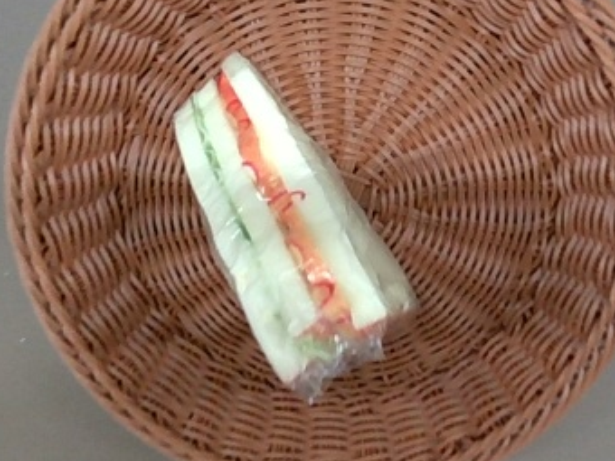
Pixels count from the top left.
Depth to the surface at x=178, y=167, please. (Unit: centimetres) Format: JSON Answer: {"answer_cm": 35.2}
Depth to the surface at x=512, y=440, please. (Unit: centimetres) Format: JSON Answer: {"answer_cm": 33.0}
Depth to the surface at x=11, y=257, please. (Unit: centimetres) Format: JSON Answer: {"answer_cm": 38.7}
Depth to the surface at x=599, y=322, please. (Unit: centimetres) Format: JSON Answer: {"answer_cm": 31.2}
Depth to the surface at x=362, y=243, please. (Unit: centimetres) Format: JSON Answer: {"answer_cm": 27.3}
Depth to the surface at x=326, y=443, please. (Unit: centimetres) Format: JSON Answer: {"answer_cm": 35.9}
